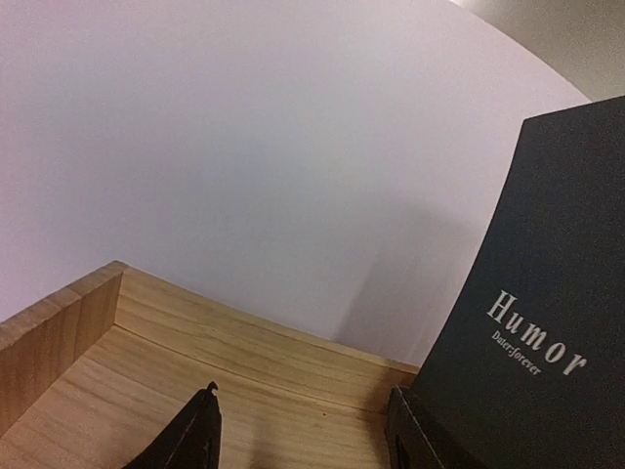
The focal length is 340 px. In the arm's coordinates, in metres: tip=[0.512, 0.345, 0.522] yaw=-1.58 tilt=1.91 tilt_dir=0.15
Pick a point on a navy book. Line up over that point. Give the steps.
Navy book: pixel (527, 322)
Spot straight below the gripper: below the picture
Offset right in the picture: about 0.111 m
Offset up in the picture: about 0.057 m
Picture right, in the arm's axes = (cos(yaw), sin(yaw)) = (cos(-1.58), sin(-1.58)) = (-0.009, -1.000)
Picture up, in the arm's axes = (-sin(yaw), cos(yaw)) = (1.000, -0.009)
Move = offset right * picture right + offset up * picture up = 0.111 * (-0.009, -1.000) + 0.057 * (1.000, -0.009) = (0.056, -0.112) m
Target = tip + move = (0.512, 0.345) + (0.056, -0.112) = (0.568, 0.233) m
Distance to move = sqrt(0.056^2 + (-0.112)^2) = 0.125 m
Lined up before the move (within 0.02 m)? 0.125 >= 0.02, so no
